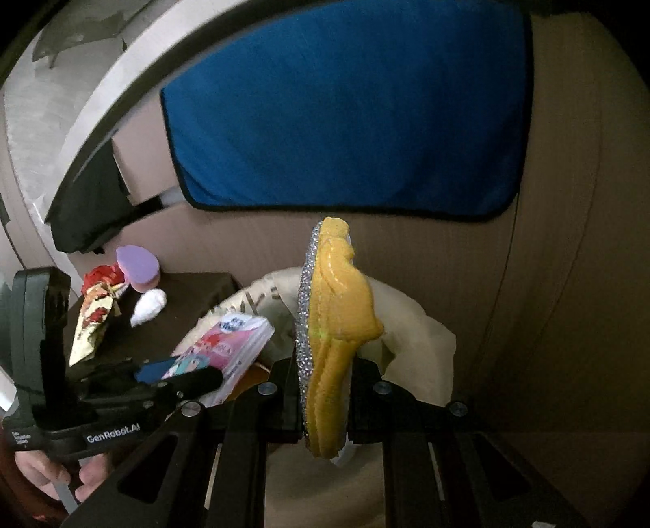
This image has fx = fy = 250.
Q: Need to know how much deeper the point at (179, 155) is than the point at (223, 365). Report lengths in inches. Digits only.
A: 2.6
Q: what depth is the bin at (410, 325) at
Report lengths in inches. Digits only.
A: 6.6
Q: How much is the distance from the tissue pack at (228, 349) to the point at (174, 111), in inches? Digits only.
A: 9.9
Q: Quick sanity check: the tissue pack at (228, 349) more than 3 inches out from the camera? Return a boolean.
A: True
